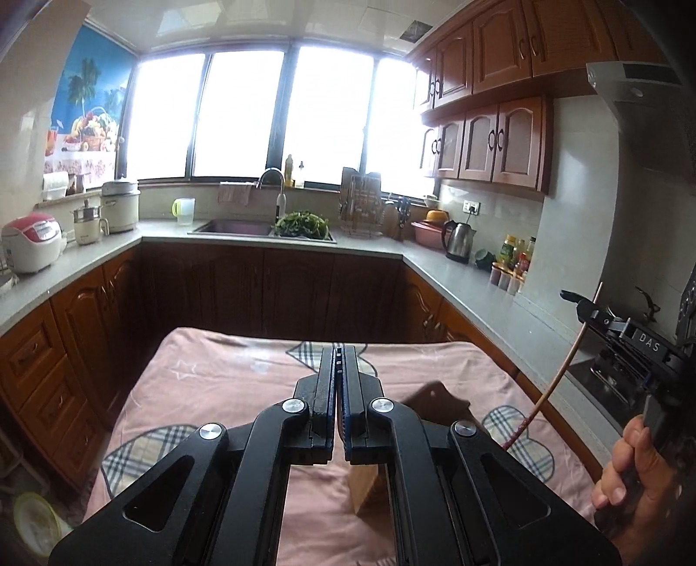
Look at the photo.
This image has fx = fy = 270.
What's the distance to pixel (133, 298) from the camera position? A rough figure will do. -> That's 1.1 metres.
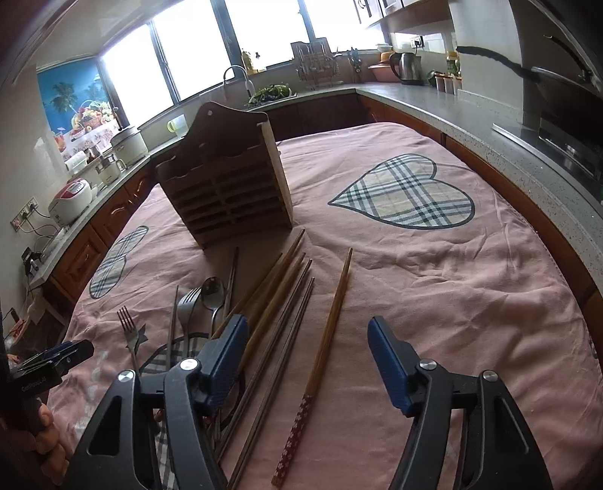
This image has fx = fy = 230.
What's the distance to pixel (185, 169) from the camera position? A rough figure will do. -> That's 0.3 metres.
